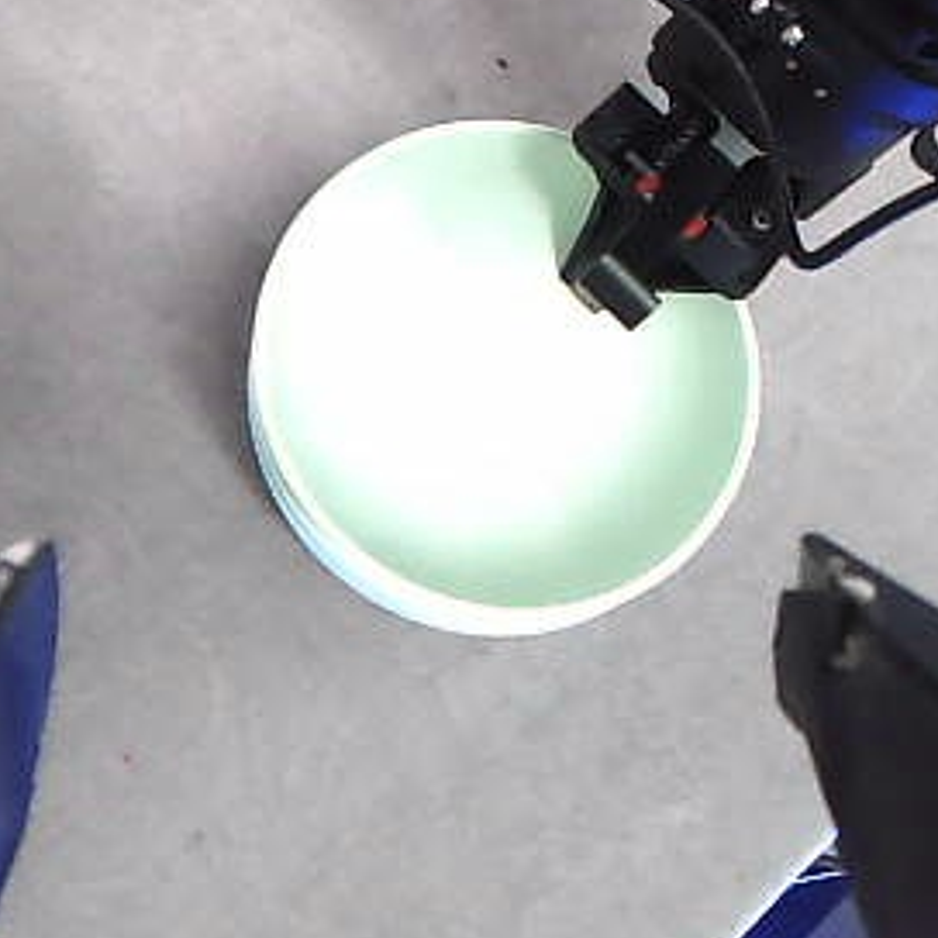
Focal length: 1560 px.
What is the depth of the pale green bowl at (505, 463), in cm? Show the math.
Actual size ≈ 14.4 cm
Edge pixels: (302, 213), (675, 571)
Apparent size = √((675 - 302)² + (571 - 213)²) = 517 px
Distance from the camera = focal length × actual size / apparent size = 1560 × 14.4 / 517 = 43.5 cm
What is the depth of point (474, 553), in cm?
45.6
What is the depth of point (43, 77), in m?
0.529
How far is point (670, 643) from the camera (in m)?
0.473
